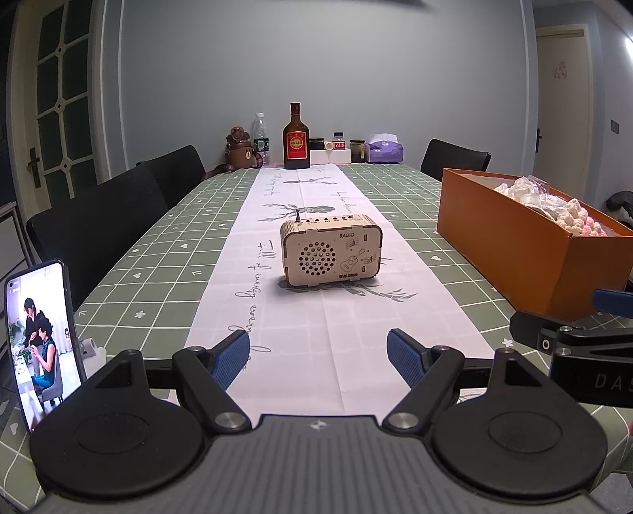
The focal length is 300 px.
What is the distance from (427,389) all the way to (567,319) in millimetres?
325

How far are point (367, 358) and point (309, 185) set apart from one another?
2.120 feet

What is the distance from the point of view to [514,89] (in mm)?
1096

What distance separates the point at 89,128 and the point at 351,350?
1.691m

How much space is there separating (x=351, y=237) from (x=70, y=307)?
28.6cm

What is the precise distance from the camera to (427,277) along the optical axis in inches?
14.41

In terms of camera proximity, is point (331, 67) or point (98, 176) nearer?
point (331, 67)

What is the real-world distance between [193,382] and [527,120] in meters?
1.820

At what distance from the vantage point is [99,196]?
1.461 ft

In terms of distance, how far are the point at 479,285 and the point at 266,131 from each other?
1.072m

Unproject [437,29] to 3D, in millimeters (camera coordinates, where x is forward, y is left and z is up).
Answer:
(958, -560, 1095)

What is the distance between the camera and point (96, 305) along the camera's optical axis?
1.005 feet

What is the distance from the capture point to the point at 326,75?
1.049m

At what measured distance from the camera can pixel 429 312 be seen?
30.3 cm

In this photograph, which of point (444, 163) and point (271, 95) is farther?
point (271, 95)

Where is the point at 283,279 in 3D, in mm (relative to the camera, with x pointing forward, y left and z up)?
(369, 42, -19)

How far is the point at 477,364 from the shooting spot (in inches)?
3.48

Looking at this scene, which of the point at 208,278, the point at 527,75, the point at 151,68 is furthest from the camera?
the point at 527,75

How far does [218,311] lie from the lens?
0.309 metres

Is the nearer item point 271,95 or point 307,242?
point 307,242

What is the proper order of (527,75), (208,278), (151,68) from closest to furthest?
1. (208,278)
2. (151,68)
3. (527,75)

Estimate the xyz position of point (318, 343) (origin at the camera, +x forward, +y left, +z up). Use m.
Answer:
(0.267, -0.001, -0.074)

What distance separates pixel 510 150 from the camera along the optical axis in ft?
4.129
